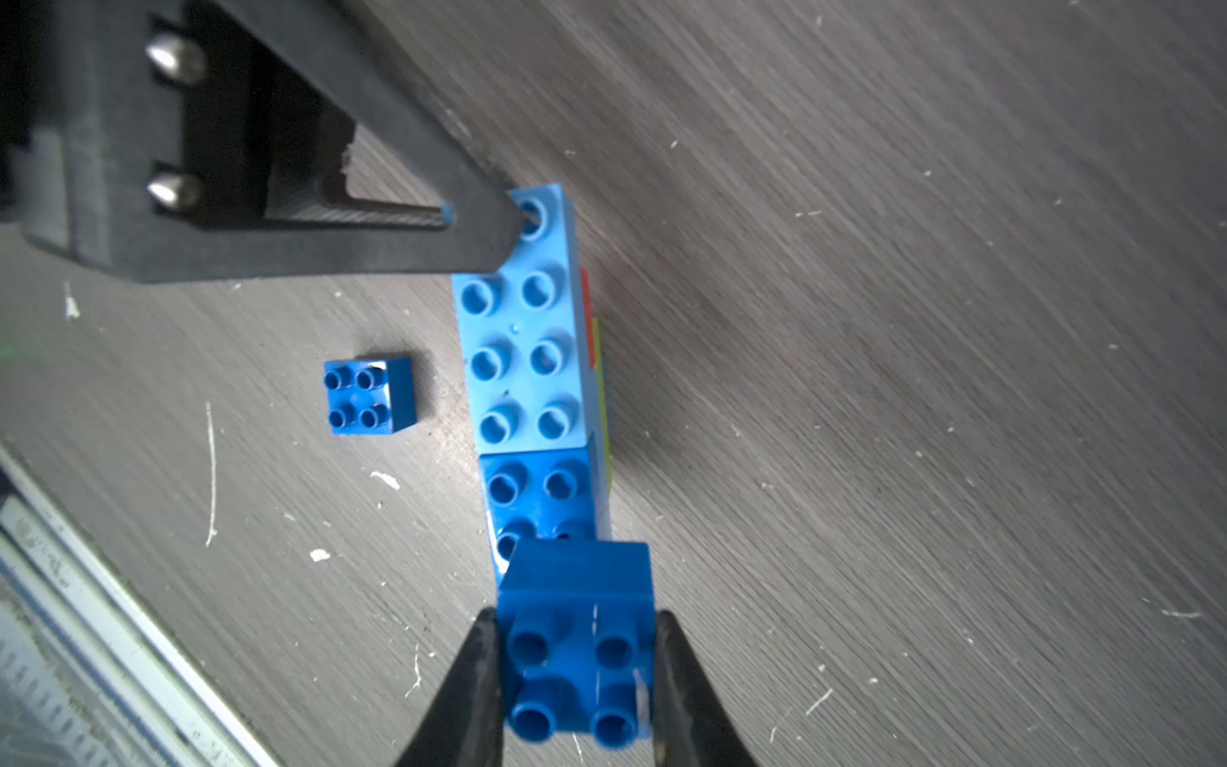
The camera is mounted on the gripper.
Prompt: Grasp planning: width of the small blue brick at 577,603?
Response: around 2.9 cm

Prompt: The wider light blue brick at 534,406 or the small blue brick at 577,603: which one is nearer the camera?
Response: the small blue brick

